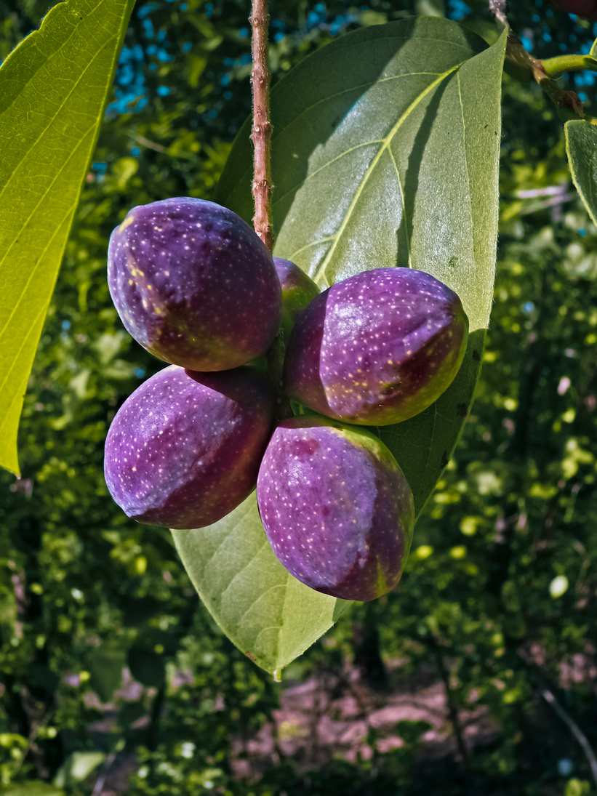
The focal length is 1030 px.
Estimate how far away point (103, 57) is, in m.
0.20
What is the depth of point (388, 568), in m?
0.19
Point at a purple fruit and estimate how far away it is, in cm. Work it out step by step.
Pixel: (377, 346)
Edges: (286, 387), (462, 310)
Apparent size = sqrt((462 - 286)**2 + (387 - 310)**2) = 192 px
True size ~ 3.5 cm
Depth = focal length * true size / apparent size = 1030 * 3.5 / 192 = 18.8 cm
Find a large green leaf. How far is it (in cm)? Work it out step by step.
Pixel: (346, 219)
Edges: (265, 668), (427, 18)
Apparent size = sqrt((427 - 265)**2 + (668 - 18)**2) = 670 px
True size ~ 15.0 cm
Depth = focal length * true size / apparent size = 1030 * 15.0 / 670 = 23.1 cm
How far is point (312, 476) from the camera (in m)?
0.18
